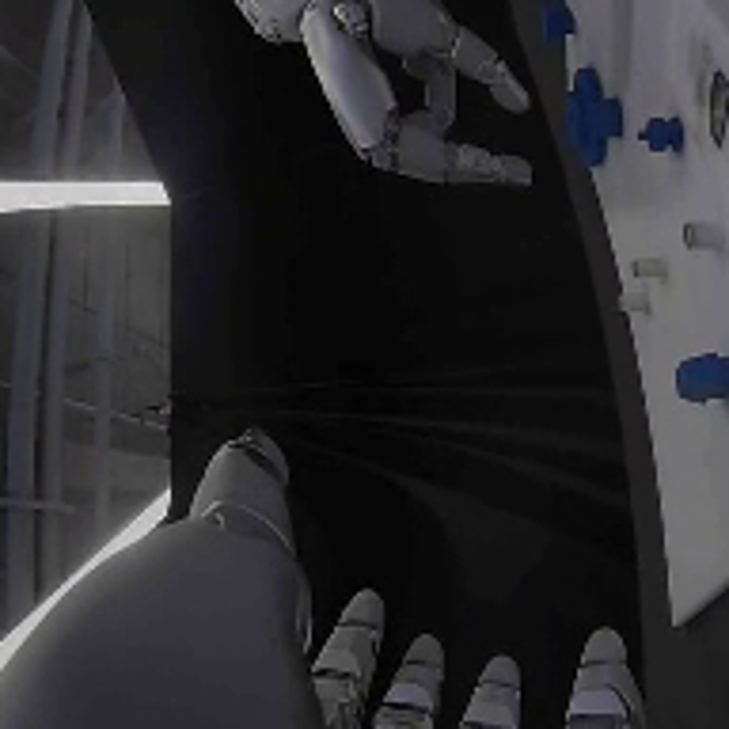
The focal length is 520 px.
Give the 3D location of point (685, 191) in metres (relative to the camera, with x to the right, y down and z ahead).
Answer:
(0.128, -0.058, 0.191)

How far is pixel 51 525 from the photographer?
75.60 inches

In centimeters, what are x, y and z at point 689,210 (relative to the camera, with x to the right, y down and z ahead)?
(12.9, -5.2, 19.1)

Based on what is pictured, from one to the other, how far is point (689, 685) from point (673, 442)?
0.087 metres

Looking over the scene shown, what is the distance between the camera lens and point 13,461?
6.046 ft

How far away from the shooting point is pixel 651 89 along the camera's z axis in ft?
0.696

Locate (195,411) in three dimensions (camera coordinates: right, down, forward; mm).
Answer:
(-458, 98, 1373)

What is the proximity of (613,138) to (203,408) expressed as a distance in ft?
4.092

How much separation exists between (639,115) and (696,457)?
0.127m

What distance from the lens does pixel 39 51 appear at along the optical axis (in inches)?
97.84

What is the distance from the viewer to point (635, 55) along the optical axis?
8.76 inches

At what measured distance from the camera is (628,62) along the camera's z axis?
0.761 feet

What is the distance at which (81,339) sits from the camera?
7.895 ft

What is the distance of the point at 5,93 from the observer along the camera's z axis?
2.243m

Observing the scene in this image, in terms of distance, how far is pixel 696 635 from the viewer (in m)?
0.196
